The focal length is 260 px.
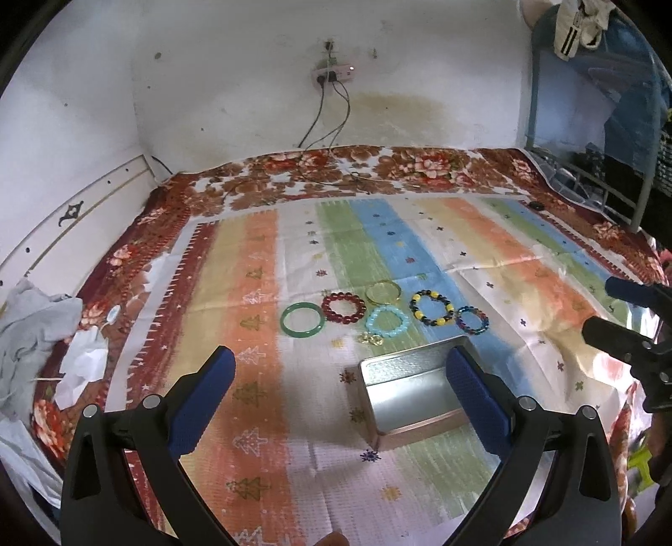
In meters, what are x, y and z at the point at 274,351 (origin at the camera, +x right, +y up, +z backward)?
(-0.097, -0.110, -0.362)

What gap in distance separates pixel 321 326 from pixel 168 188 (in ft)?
3.290

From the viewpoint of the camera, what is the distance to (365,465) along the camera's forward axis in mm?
229

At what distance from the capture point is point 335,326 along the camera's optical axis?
1.330 ft

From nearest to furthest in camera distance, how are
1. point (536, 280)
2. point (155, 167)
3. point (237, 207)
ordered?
point (536, 280)
point (237, 207)
point (155, 167)

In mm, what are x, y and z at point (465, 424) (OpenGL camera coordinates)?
(156, -184, -256)

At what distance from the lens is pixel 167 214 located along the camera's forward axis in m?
0.777

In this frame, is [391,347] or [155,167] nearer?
[391,347]

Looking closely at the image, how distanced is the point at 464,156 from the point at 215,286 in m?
1.169

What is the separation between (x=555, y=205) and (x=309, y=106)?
3.966 ft

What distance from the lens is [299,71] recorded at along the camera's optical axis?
866mm

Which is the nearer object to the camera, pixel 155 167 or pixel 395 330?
pixel 395 330

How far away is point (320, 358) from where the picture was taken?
14.01 inches

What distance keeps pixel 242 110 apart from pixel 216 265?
85.3 centimetres

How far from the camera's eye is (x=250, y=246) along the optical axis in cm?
60.3

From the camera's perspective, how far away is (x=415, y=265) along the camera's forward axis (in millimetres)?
527

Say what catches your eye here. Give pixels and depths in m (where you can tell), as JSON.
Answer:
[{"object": "light blue bead bracelet", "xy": [387, 322]}, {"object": "green bangle", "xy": [303, 320]}, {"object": "striped cloth", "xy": [261, 303], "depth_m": 0.447}, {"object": "floral blanket", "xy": [378, 167], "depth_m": 1.019}, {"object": "dark red bead bracelet", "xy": [342, 307]}, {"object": "multicolour bead bracelet", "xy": [472, 321]}]

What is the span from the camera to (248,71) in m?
0.827
